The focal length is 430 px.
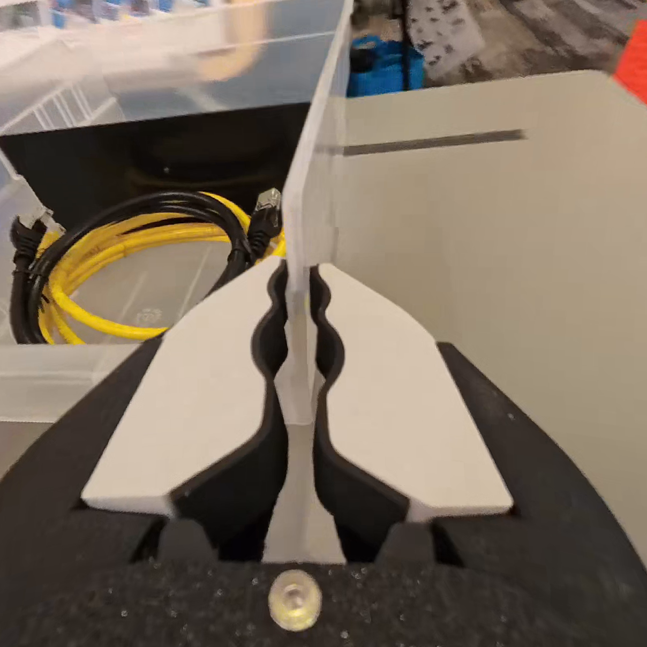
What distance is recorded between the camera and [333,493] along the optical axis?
0.074 m

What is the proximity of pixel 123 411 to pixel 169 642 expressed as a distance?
1.56 inches

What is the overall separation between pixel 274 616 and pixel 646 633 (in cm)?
4.3

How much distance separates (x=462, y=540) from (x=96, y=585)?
0.047 metres

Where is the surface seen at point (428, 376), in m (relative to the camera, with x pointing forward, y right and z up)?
(0.087, 0.020, -0.010)

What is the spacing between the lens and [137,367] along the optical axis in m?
0.085

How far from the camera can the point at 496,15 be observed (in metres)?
3.138

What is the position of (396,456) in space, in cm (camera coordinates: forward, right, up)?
(7.2, 1.1, -2.1)

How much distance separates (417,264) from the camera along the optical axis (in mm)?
344

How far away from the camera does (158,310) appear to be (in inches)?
9.11

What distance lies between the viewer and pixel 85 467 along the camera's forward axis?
0.066m

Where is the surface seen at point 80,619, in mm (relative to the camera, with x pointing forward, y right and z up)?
(48, -27, -32)

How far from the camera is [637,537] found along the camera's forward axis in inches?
8.02

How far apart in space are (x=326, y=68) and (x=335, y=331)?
0.470 ft

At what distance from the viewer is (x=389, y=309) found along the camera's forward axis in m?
0.105

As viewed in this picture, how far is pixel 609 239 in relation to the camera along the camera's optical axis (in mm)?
339
